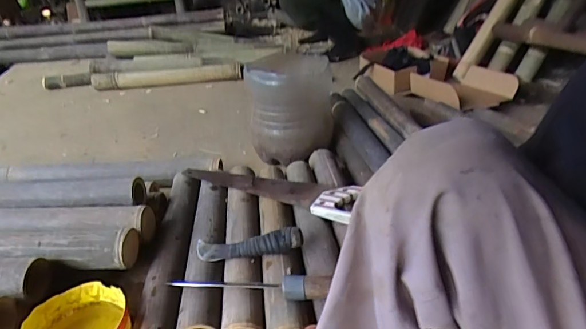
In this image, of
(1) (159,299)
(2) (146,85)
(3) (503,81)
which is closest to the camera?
(1) (159,299)

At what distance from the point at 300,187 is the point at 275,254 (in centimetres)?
21.1

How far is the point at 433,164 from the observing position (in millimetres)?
252

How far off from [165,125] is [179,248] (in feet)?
2.745

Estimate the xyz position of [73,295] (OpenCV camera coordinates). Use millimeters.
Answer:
(-370, 220, 692)

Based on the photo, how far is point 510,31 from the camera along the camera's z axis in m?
1.342

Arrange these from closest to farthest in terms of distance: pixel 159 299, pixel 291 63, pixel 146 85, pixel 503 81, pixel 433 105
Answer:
pixel 159 299 → pixel 291 63 → pixel 433 105 → pixel 503 81 → pixel 146 85

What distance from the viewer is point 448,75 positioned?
139.3 cm

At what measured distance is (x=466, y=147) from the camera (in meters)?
0.254

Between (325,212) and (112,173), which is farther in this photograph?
(112,173)

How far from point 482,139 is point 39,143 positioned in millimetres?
1429

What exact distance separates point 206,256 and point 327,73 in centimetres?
55.9

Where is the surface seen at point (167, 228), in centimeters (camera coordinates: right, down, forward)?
(-26.5, 13.6, 86.5)

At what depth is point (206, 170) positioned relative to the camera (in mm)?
1067

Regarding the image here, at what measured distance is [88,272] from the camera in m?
0.757

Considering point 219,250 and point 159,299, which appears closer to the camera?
point 159,299

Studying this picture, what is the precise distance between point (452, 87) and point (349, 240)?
3.896ft

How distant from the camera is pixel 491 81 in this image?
134.7 cm

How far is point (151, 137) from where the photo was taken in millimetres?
1437

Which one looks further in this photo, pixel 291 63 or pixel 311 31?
pixel 311 31

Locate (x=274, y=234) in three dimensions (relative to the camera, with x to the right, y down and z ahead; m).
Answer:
(-0.033, 0.129, 0.754)

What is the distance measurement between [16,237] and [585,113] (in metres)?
0.872

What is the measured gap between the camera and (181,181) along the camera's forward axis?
3.327 ft
